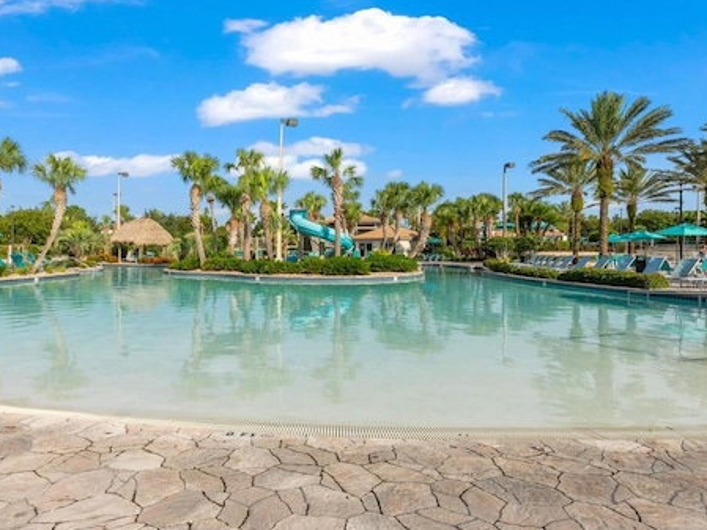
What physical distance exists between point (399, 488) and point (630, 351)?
726 cm

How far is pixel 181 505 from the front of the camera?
349 centimetres

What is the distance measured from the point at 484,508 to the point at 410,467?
2.37 ft

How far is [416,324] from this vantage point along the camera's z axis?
1306 cm

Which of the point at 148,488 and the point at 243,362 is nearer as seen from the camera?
the point at 148,488

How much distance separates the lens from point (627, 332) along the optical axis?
1208cm

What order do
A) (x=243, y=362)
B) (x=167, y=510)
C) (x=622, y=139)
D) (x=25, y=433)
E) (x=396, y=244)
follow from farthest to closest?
(x=396, y=244) > (x=622, y=139) > (x=243, y=362) > (x=25, y=433) > (x=167, y=510)

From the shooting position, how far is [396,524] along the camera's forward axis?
3384 millimetres

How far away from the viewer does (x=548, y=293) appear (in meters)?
21.7

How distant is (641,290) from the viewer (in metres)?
19.7

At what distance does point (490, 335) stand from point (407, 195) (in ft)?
108

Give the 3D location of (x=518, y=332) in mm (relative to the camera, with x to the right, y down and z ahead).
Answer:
(3151, 1298, 12033)

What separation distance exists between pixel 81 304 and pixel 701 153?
97.6ft

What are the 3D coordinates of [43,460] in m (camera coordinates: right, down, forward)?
(-2.20, 1.38, 4.11)

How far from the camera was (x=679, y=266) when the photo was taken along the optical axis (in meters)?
21.7

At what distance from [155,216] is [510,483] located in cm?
6903

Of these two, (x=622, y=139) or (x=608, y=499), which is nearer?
(x=608, y=499)

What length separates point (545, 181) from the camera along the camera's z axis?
1572 inches

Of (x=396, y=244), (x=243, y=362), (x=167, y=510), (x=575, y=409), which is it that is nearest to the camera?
(x=167, y=510)

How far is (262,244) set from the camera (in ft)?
150

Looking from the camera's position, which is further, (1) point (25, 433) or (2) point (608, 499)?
(1) point (25, 433)

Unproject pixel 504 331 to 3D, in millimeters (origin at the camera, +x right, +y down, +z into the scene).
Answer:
(2943, 1296, 12271)

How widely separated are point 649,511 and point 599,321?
35.5ft
